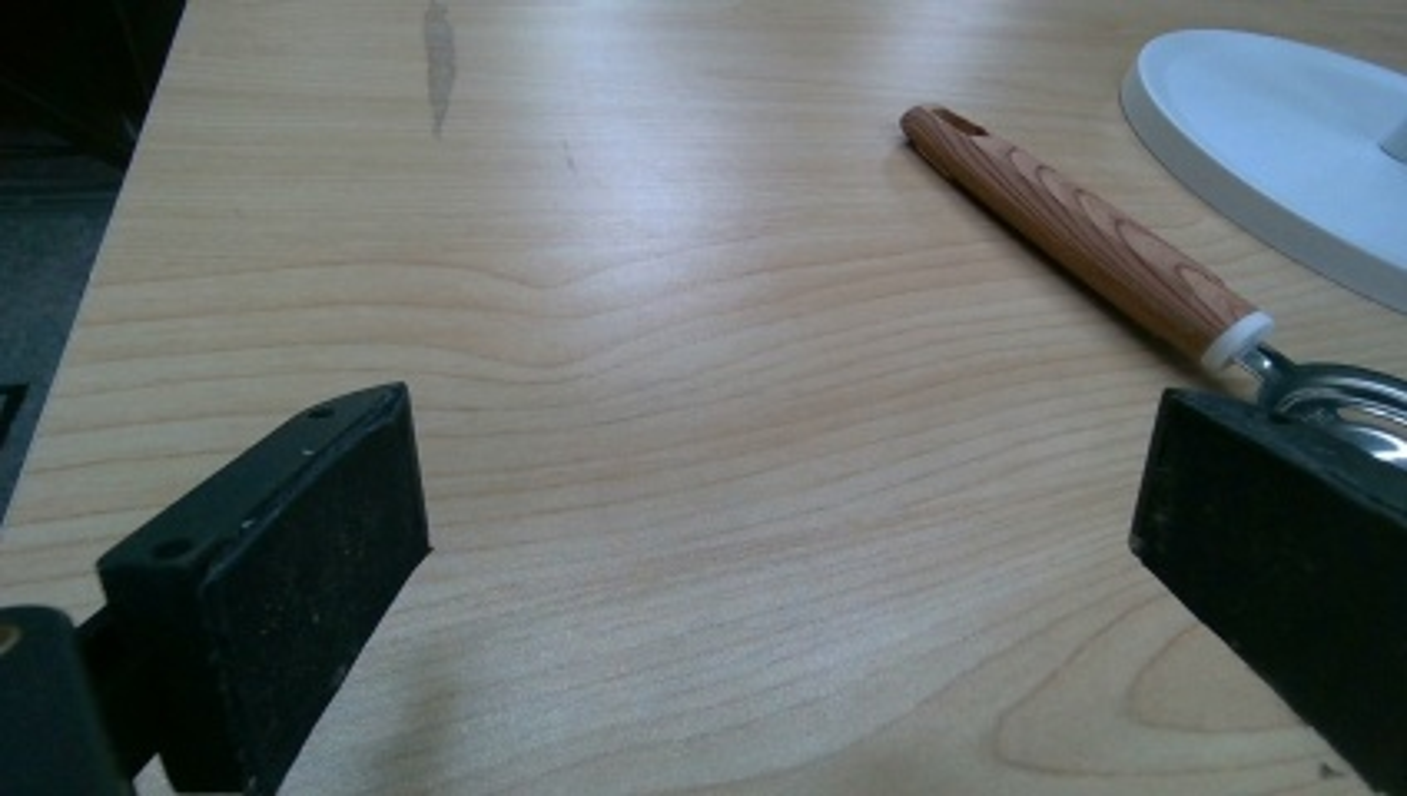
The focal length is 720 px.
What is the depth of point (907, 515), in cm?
14.1
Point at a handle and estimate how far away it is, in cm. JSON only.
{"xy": [1166, 290], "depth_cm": 18.0}
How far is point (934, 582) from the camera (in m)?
0.133
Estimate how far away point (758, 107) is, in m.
0.239
